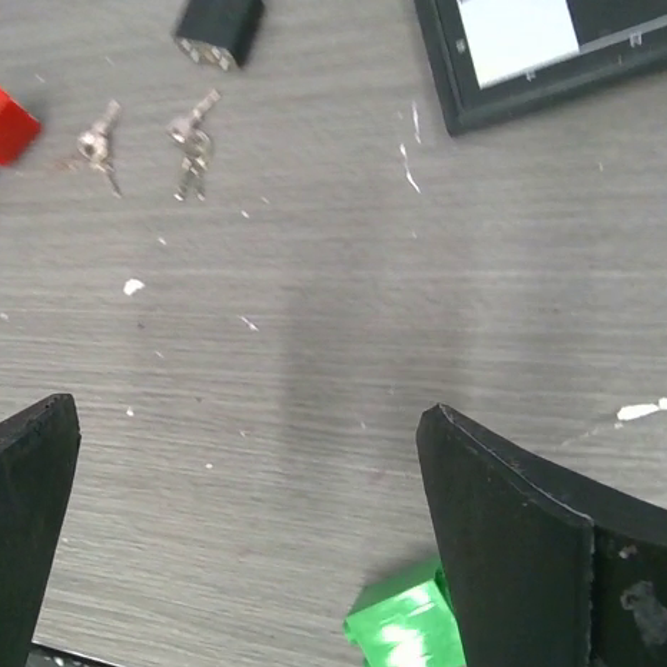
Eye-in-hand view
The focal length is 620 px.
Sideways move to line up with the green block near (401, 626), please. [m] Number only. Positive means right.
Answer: 0.056
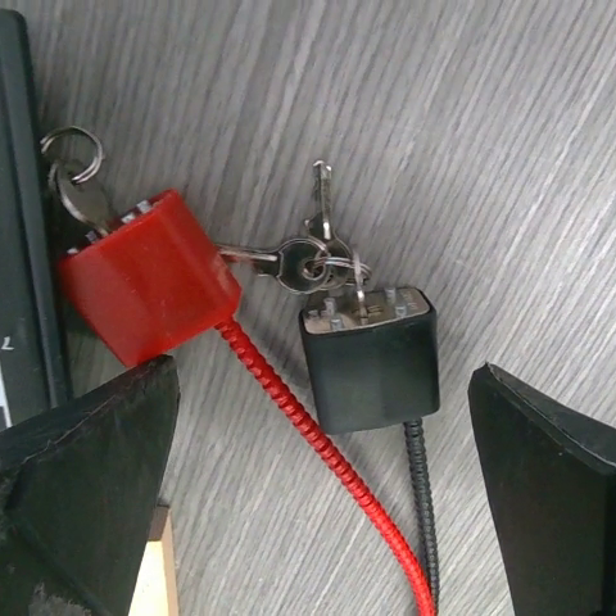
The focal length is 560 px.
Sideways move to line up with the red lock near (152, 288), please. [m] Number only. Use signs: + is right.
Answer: -0.039
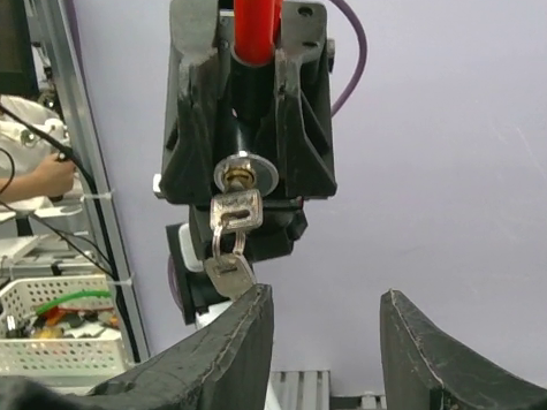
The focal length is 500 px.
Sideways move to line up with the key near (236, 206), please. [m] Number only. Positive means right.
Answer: -0.033
